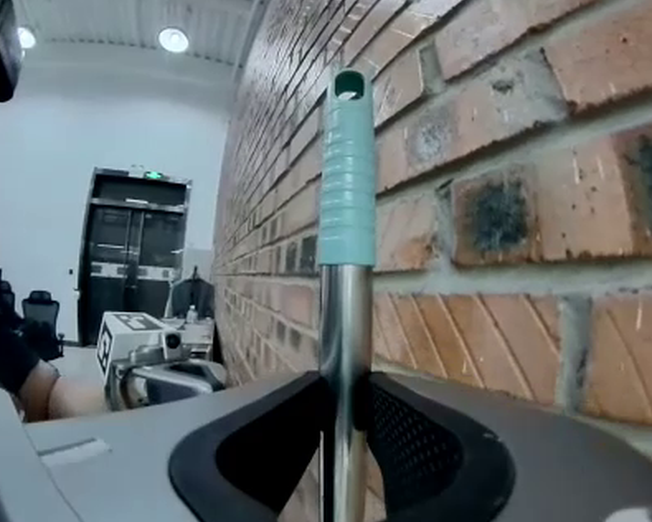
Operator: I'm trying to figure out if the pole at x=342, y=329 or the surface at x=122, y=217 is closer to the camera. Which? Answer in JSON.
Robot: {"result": "pole at x=342, y=329"}
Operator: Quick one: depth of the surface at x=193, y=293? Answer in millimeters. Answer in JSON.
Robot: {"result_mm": 2247}
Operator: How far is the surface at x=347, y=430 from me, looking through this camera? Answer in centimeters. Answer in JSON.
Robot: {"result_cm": 9.8}
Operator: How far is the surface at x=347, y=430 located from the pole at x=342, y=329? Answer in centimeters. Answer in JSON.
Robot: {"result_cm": 4.6}
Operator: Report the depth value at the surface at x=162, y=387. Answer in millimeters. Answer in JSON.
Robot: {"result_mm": 194}
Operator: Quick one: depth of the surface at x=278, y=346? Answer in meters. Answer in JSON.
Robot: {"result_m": 0.407}
